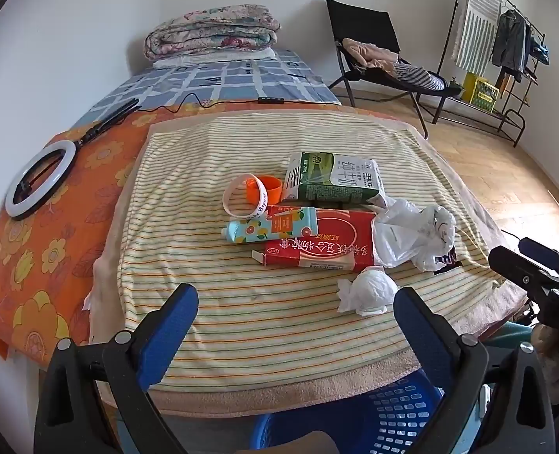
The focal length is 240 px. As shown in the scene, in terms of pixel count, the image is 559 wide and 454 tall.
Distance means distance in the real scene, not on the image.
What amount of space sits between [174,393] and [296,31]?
1955 millimetres

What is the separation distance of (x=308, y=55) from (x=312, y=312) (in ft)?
6.08

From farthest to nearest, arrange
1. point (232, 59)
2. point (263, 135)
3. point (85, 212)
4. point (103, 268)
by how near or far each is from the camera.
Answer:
point (232, 59) > point (263, 135) > point (85, 212) > point (103, 268)

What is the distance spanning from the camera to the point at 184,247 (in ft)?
0.87

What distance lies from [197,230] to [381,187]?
243 millimetres

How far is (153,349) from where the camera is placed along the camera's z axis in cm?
6.6

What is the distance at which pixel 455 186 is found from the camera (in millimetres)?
407

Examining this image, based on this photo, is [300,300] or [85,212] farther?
[85,212]

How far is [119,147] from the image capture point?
426 millimetres

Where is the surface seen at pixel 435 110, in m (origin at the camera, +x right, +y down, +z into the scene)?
(1.336, -1.007, 1.582)

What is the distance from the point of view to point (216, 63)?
3.307 ft

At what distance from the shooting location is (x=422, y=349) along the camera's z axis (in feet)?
0.25

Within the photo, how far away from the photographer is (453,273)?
0.27m

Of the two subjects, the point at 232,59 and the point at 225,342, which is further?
the point at 232,59

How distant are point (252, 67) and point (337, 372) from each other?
3.805ft

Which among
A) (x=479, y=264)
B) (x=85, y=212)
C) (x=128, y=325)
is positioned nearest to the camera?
(x=128, y=325)

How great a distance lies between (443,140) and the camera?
127.6 cm

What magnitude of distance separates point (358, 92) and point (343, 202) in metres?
1.69

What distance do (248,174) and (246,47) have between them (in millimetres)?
1155

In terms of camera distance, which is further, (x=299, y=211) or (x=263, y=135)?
(x=263, y=135)

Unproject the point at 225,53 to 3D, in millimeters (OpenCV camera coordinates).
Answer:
(-302, -921, 1024)

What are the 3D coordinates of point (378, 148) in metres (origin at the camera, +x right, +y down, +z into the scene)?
(0.197, -0.157, 0.436)

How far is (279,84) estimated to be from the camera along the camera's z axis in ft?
2.47
